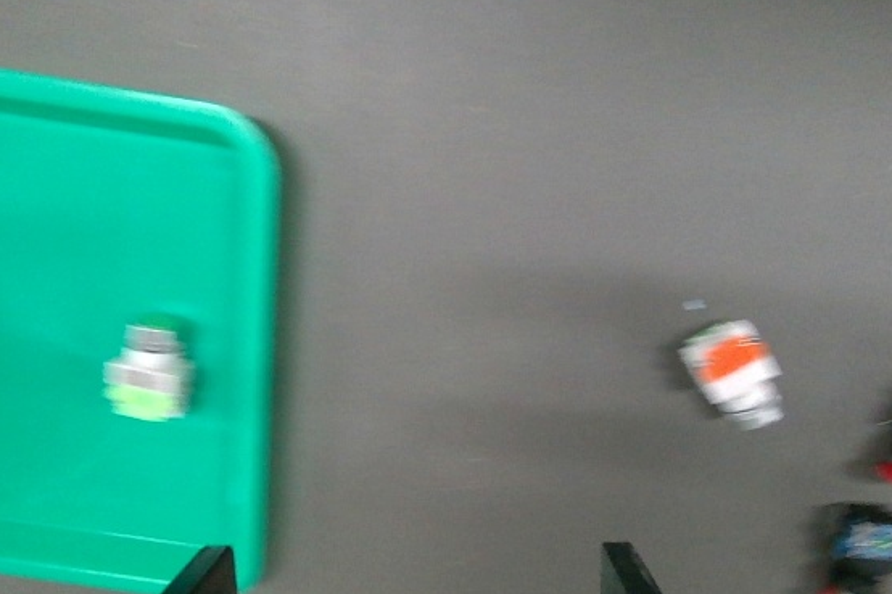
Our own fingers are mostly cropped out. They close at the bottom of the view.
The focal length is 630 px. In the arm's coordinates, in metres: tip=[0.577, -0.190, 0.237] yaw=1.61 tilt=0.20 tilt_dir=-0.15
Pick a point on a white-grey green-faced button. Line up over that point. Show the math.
White-grey green-faced button: pixel (152, 372)
Going straight down, the gripper lands at: (458, 338)
Error right in the image ≈ -0.186 m
Error up in the image ≈ -0.011 m
Image right, in the arm's axes = (cos(yaw), sin(yaw)) = (cos(1.61), sin(1.61)) = (-0.039, 0.999)
Image up, in the arm's axes = (-sin(yaw), cos(yaw)) = (-0.999, -0.039)
Move = error right × image right + error up × image up = -0.186 × (-0.039, 0.999) + (-0.011) × (-0.999, -0.039) = (0.018, -0.185) m
New position = tip + move = (0.577, -0.190) + (0.018, -0.185) = (0.595, -0.375) m
Length of the move = √(0.018² + (-0.185)²) = 0.186 m
Lined up already (within 0.02 m)? 0.186 ≥ 0.02, so no
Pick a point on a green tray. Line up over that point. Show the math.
Green tray: pixel (37, 198)
Going straight down, the gripper lands at: (458, 338)
Error right in the image ≈ -0.254 m
Error up in the image ≈ 0.093 m
Image right, in the arm's axes = (cos(yaw), sin(yaw)) = (cos(1.61), sin(1.61)) = (-0.039, 0.999)
Image up, in the arm's axes = (-sin(yaw), cos(yaw)) = (-0.999, -0.039)
Move = error right × image right + error up × image up = -0.254 × (-0.039, 0.999) + 0.093 × (-0.999, -0.039) = (-0.083, -0.257) m
New position = tip + move = (0.577, -0.190) + (-0.083, -0.257) = (0.494, -0.447) m
Length of the move = √((-0.083)² + (-0.257)²) = 0.270 m
Lined up already (within 0.02 m)? 0.270 ≥ 0.02, so no
